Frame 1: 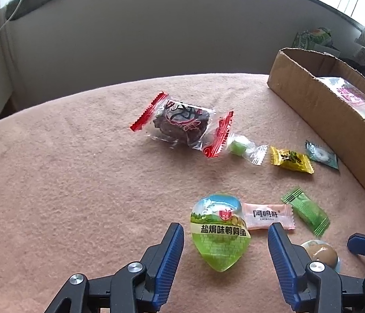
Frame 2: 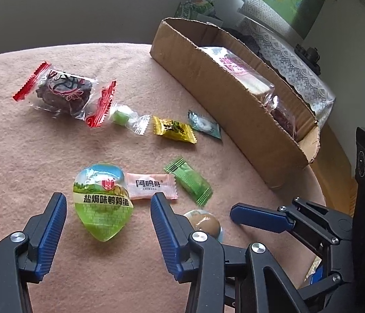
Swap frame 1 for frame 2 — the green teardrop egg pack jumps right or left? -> left
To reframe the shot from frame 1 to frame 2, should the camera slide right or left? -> right
